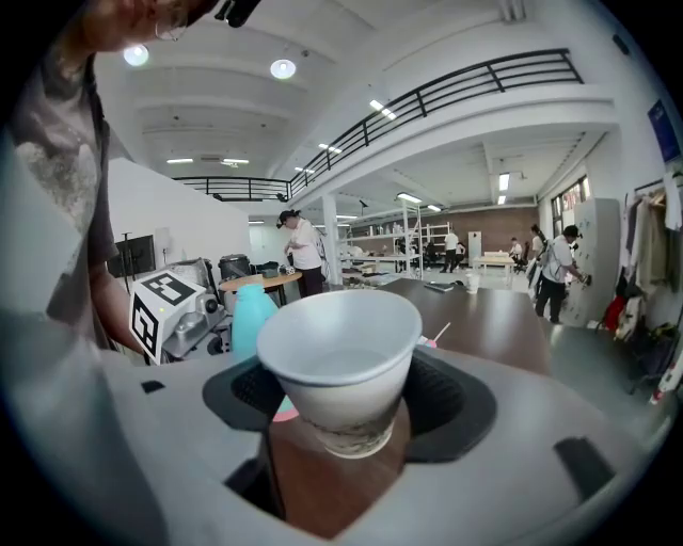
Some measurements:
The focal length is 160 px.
**What depth would a depth sensor at the camera report for the surface at (x=271, y=236)?**
That's 6.63 metres.

**In terms of depth, which comes first from the camera: the surface at (x=267, y=237) or the surface at (x=462, y=172)?**
the surface at (x=462, y=172)

**How much distance lies between the surface at (x=336, y=260) and the surface at (x=271, y=236), point to point?**
Just about 4.07 metres.

